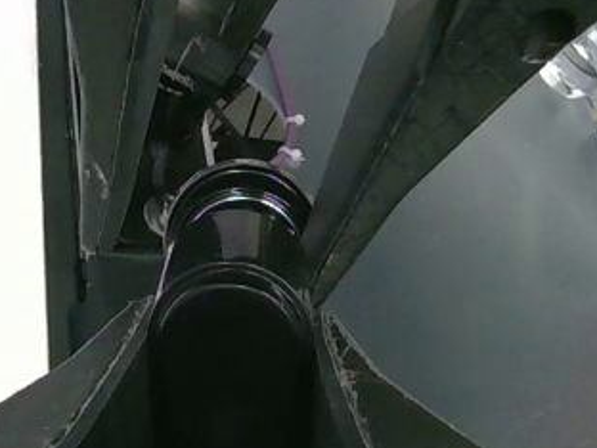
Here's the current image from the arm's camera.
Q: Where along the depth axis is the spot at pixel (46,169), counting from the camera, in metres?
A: ~0.449 m.
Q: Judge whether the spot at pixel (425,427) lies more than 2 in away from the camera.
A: Yes.
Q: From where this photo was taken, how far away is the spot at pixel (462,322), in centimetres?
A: ~54.6 cm.
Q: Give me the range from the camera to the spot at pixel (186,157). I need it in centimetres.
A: ~48.4 cm.
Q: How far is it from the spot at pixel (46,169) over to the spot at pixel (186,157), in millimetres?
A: ~88 mm.
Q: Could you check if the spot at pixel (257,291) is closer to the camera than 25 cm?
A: Yes.
